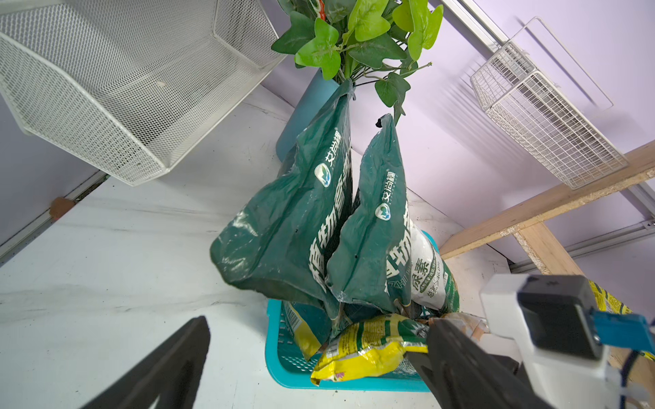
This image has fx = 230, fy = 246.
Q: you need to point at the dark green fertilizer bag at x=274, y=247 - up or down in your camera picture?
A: Go up to aim at the dark green fertilizer bag at x=274, y=247.
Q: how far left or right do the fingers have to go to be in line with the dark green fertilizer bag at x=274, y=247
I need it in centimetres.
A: 2.7 centimeters to the left, more or less.
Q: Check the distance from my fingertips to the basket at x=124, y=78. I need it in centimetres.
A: I'd put it at 44.6 centimeters.
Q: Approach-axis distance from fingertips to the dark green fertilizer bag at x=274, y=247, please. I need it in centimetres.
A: Something like 3.8 centimeters.
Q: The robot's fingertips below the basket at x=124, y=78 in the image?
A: Yes.
